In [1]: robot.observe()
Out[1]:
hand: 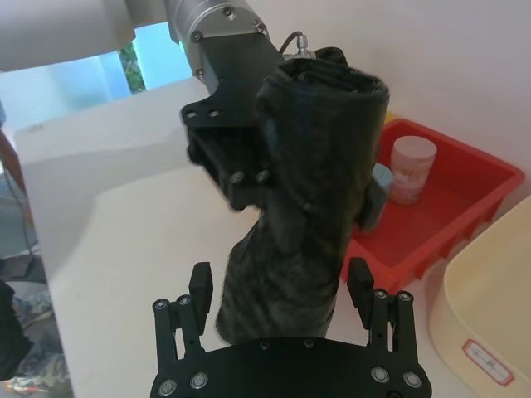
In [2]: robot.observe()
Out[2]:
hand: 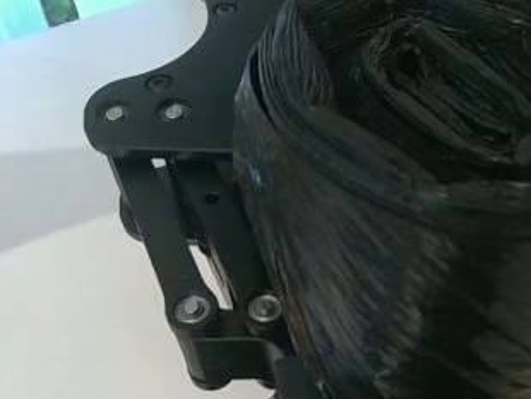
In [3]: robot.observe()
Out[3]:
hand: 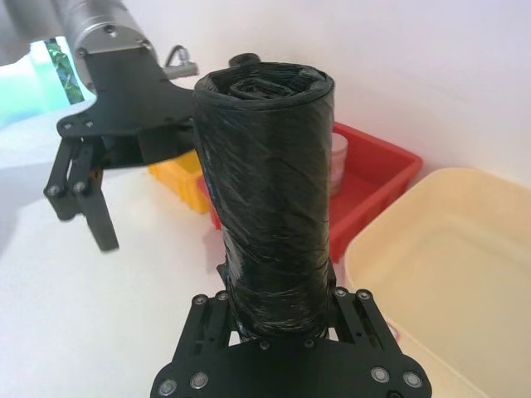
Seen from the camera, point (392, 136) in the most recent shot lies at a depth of 18 inches.
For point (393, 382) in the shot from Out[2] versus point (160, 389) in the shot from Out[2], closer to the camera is point (393, 382) in the shot from Out[2].
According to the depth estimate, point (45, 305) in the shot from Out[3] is 14 inches from the camera.
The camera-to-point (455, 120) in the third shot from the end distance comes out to 17 inches.
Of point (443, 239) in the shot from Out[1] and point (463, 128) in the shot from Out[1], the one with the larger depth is point (463, 128) in the shot from Out[1].
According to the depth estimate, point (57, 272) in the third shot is 15 inches from the camera.
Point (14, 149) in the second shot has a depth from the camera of 23 inches.
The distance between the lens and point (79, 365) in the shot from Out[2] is 16 inches.
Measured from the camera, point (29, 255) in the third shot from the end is 54 inches away.
